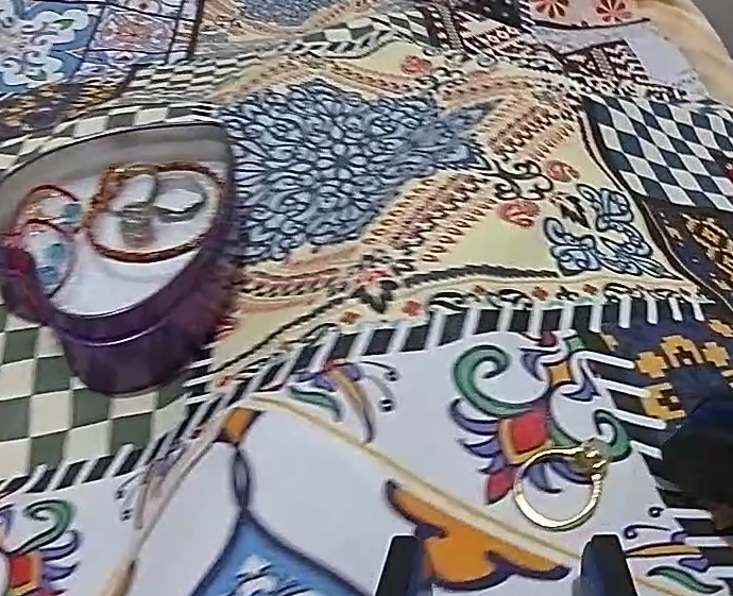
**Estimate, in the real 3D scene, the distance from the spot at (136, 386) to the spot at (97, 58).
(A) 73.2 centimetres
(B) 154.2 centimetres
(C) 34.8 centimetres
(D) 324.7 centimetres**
(C) 34.8 centimetres

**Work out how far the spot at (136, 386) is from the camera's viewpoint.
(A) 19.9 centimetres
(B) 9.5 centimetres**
(A) 19.9 centimetres

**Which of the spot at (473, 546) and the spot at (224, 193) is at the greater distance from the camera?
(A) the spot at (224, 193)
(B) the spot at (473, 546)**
(A) the spot at (224, 193)

